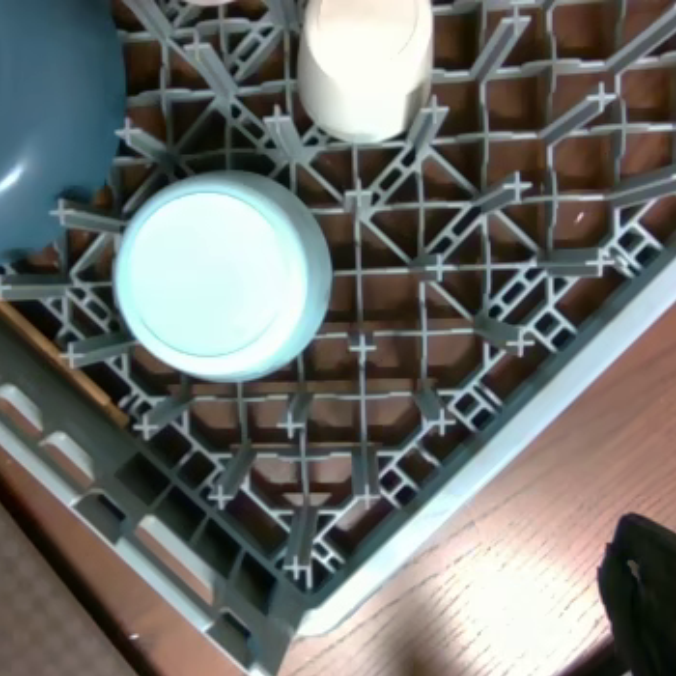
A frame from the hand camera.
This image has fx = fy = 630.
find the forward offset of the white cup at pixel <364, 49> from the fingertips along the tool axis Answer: 9.4 inches
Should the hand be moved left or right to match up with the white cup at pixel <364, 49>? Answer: right
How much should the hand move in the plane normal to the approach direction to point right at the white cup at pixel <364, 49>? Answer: right: 1.4 inches, up: 3.0 inches
